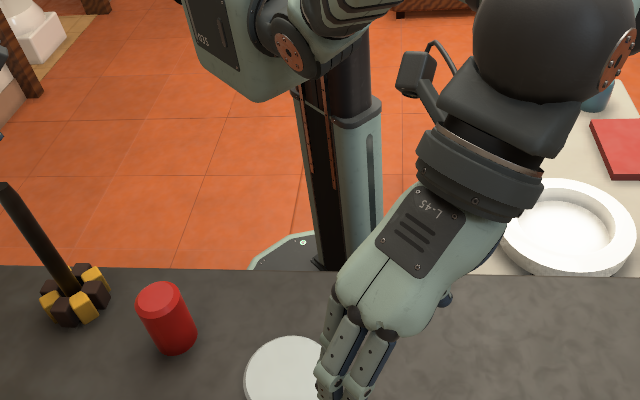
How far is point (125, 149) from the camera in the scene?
99.45 inches

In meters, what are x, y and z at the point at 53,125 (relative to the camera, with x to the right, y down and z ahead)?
(-1.347, -0.377, 2.735)

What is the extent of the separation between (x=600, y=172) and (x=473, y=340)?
99.1 cm

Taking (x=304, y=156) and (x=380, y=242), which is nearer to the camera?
(x=380, y=242)

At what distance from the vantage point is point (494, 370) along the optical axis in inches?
25.44

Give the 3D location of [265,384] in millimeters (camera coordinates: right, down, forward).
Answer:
(-66, 223, 653)

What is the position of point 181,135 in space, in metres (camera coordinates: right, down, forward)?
(-0.656, -0.305, 2.561)

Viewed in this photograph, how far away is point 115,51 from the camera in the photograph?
10.664 ft

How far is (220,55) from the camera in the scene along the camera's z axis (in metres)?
0.90

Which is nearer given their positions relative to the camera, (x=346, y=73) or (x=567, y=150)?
(x=346, y=73)

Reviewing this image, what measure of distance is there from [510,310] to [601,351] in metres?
0.11

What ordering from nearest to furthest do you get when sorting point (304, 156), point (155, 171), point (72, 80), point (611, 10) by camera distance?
point (611, 10), point (304, 156), point (155, 171), point (72, 80)

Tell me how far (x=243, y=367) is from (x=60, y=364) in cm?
24.7

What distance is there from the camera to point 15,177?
8.059 feet

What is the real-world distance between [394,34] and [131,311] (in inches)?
103.61

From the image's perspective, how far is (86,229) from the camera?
7.100ft

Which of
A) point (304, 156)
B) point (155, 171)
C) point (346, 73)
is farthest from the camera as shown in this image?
point (155, 171)

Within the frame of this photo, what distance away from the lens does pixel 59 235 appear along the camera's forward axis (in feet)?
7.07

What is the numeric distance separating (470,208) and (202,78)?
283.2cm

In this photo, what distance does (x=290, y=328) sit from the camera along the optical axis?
71.7 centimetres

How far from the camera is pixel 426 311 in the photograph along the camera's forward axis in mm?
269

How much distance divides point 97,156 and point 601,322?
2.32 metres

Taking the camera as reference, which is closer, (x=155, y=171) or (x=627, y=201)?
(x=627, y=201)
